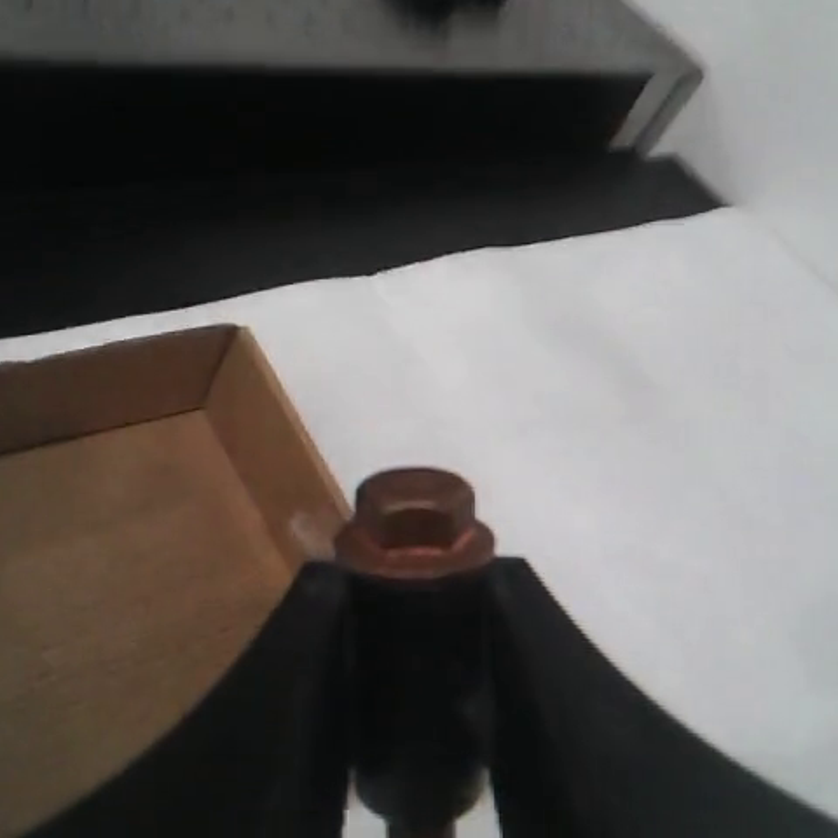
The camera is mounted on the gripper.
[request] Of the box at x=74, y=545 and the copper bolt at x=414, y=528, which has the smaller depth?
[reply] copper bolt
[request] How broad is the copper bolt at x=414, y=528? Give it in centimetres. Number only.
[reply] 1.7
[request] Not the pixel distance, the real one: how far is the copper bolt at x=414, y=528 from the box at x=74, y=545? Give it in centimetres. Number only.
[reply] 21.1
